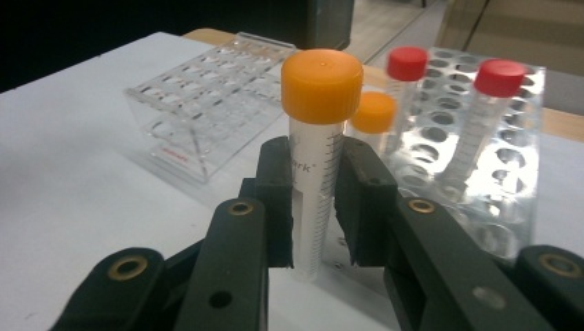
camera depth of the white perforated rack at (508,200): 16.2 centimeters.
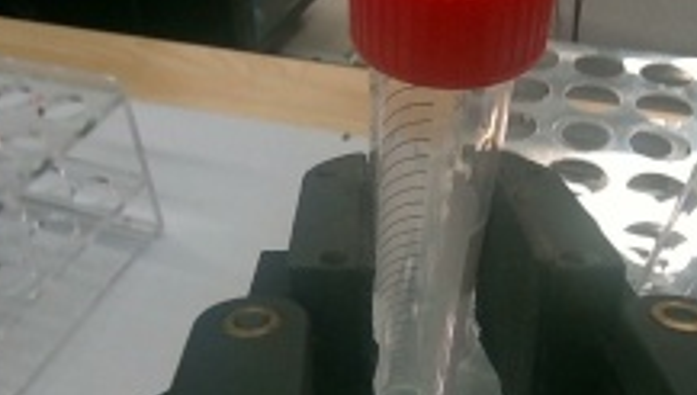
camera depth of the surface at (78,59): 47.5 centimeters.
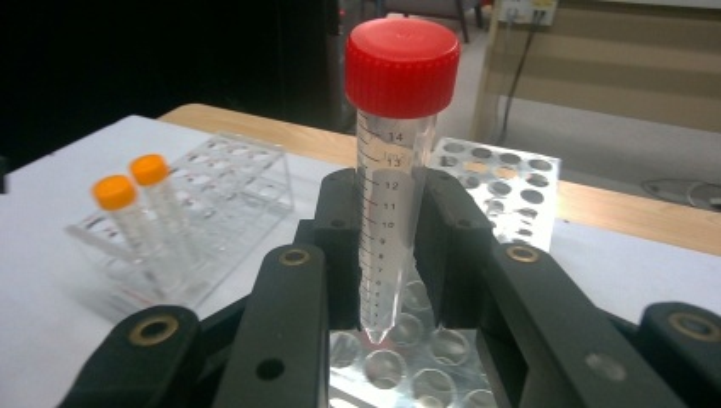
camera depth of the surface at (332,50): 147.3 centimeters.
